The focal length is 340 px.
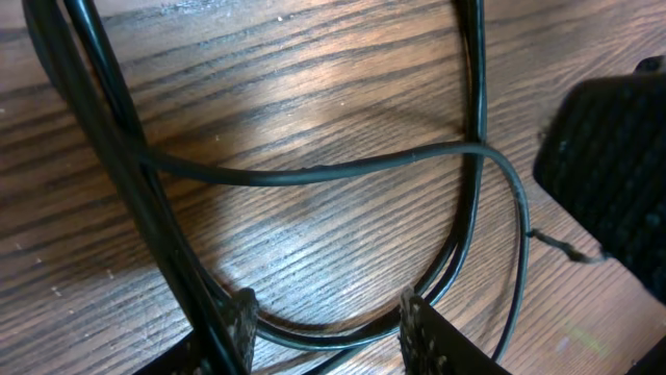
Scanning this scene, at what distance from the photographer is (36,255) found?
0.283ft

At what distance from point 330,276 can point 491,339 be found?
122 mm

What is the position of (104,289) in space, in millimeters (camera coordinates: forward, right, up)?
(95, -65, -29)

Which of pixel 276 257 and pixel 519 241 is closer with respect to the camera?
pixel 276 257

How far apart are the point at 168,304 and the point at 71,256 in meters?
0.03

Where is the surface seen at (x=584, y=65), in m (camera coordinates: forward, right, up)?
(0.158, 0.118, 0.058)

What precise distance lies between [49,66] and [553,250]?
232 mm

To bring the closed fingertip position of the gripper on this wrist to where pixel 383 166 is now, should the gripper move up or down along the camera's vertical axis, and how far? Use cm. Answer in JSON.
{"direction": "up", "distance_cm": 4.2}

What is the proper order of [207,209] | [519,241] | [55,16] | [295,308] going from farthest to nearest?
1. [519,241]
2. [295,308]
3. [207,209]
4. [55,16]

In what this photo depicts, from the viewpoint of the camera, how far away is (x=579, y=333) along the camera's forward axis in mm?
238

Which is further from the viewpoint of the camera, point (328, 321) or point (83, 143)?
point (328, 321)

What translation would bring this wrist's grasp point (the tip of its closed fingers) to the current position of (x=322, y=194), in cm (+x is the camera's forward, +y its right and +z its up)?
(2.2, -0.3, 3.2)

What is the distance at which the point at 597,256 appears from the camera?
219 mm

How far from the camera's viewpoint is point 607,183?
1.68 inches

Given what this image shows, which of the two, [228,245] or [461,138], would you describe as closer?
[228,245]

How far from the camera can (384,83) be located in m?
0.12

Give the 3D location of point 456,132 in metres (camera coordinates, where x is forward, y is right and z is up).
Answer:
(0.135, 0.049, 0.022)

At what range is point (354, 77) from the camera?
0.11m

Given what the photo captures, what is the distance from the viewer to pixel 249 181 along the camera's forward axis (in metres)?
0.10

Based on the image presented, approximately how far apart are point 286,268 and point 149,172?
54 millimetres

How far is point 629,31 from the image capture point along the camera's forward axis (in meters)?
0.17

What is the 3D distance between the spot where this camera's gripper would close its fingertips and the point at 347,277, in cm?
3.7

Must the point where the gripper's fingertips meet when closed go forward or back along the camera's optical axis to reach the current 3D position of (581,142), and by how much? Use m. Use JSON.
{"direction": "back", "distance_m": 0.051}

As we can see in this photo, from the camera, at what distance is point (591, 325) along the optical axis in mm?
243

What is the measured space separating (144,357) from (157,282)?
2.6 centimetres

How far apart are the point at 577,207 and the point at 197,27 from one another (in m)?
0.09

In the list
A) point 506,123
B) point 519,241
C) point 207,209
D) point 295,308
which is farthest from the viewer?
point 519,241
